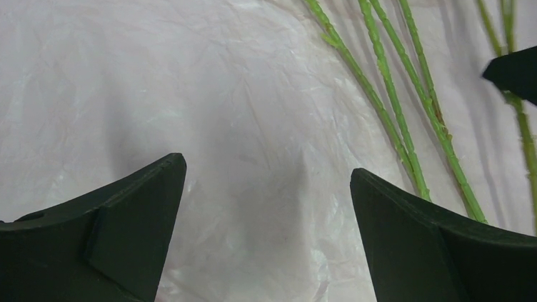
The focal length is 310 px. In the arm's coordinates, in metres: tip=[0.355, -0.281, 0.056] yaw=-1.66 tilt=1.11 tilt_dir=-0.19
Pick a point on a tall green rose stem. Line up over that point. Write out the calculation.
Tall green rose stem: at (507, 1)
Where the gripper would land: (251, 177)
Offset right in the image ≈ 0.204 m
Offset up in the image ≈ 0.150 m
Image right, in the arm's axes = (cos(yaw), sin(yaw)) = (cos(-1.66), sin(-1.66)) = (-0.089, -0.996)
Image up, in the arm's axes = (-sin(yaw), cos(yaw)) = (0.996, -0.089)
Move = offset right × image right + offset up × image up = 0.204 × (-0.089, -0.996) + 0.150 × (0.996, -0.089) = (0.131, -0.217) m
Target = tip + move = (0.355, -0.281) + (0.131, -0.217) = (0.486, -0.498) m
Length of the move = √(0.131² + (-0.217)²) = 0.253 m
Lined up already (within 0.02 m)? 0.253 ≥ 0.02, so no
